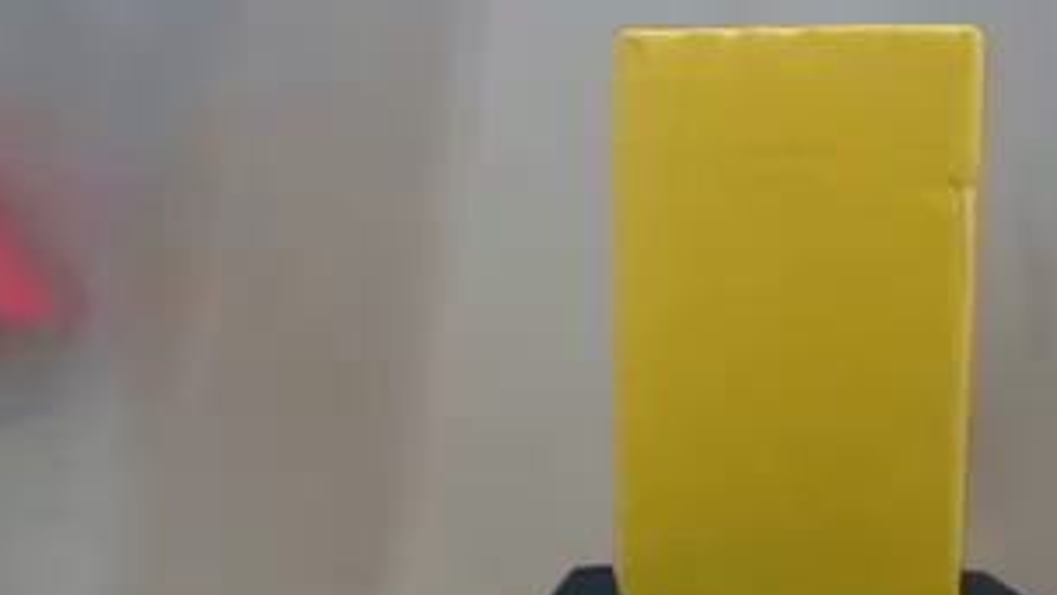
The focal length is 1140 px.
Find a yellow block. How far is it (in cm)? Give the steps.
Pixel: (796, 131)
Edges: (617, 535), (957, 535)
Apparent size = 957 - 617 = 340 px
Actual size ≈ 2.9 cm
Depth = focal length * actual size / apparent size = 1140 * 2.9 / 340 = 9.7 cm
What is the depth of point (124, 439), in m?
0.20
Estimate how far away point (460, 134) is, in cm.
18.7
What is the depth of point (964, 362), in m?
0.09
